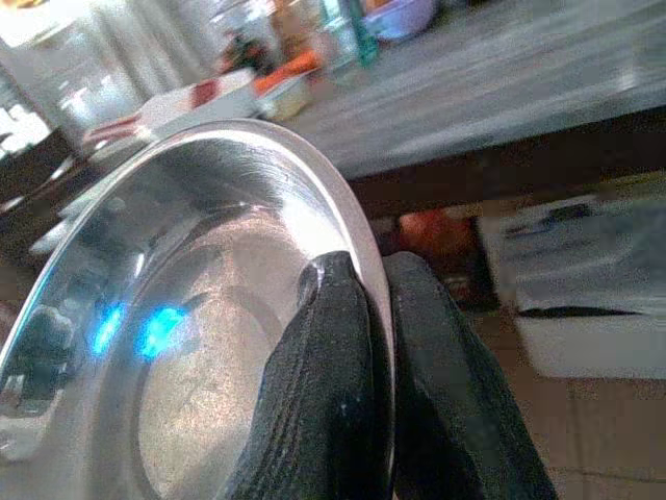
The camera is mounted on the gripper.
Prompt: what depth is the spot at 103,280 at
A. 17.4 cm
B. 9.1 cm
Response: A.

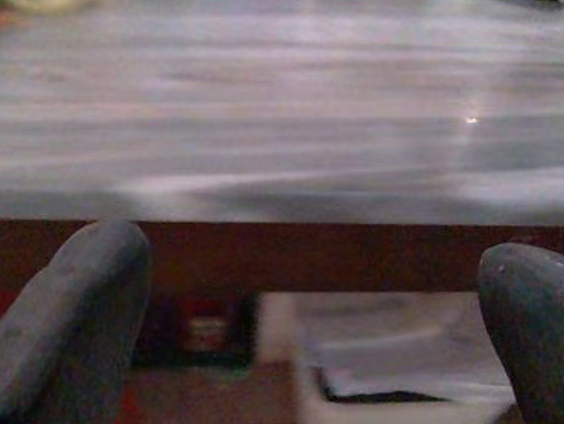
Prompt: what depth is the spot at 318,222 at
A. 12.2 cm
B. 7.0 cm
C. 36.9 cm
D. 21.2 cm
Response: D.

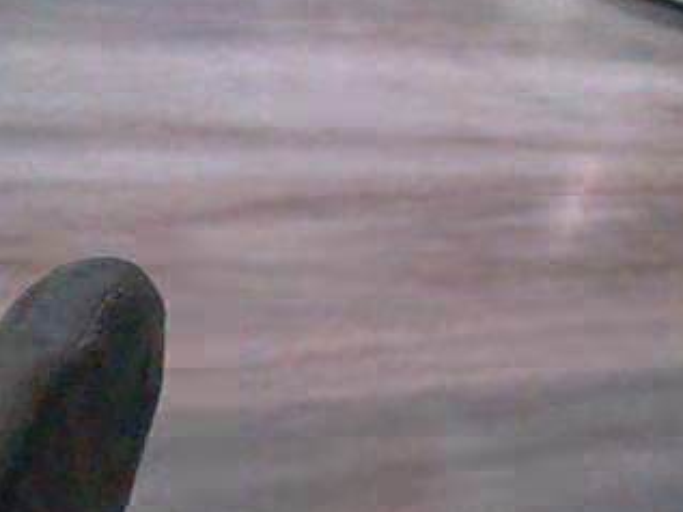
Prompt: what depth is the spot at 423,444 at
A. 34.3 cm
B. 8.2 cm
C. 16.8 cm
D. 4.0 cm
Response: C.

